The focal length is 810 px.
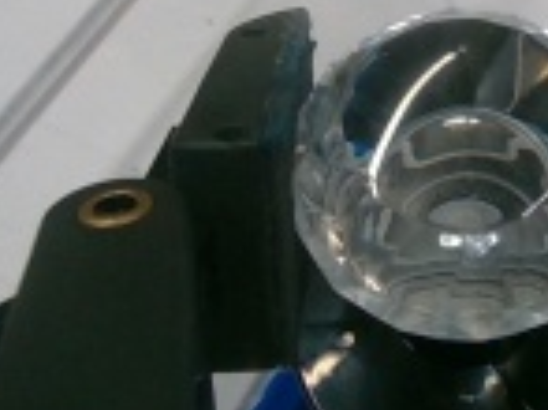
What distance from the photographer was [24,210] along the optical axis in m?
0.238

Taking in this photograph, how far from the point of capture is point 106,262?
0.239 feet

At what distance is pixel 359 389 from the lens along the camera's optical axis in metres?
0.105

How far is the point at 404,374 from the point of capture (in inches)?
4.12

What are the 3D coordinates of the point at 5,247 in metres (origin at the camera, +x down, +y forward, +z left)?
(0.011, 0.234, 0.071)

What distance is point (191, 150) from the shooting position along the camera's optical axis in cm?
8.1

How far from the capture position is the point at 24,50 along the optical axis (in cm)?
26.5

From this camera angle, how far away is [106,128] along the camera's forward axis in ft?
0.803

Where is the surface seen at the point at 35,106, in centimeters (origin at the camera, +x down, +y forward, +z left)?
(-2.9, 24.8, 6.8)

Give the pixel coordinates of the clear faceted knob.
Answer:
[467,177]

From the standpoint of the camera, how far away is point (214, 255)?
0.084 metres
